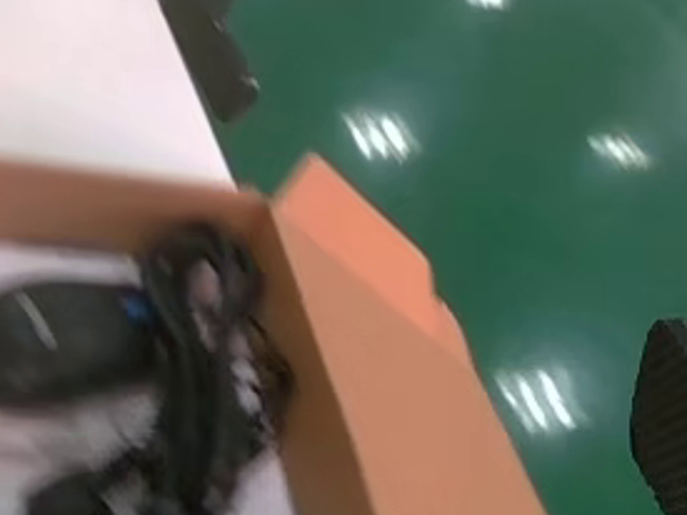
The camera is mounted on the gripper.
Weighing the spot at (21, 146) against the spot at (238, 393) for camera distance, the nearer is the spot at (238, 393).
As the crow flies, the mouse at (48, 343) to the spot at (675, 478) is 33.2 centimetres.
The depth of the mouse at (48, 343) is 43.4 centimetres.
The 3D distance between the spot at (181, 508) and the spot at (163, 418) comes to 4.0 centimetres.
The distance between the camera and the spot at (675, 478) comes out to 14.5 centimetres.
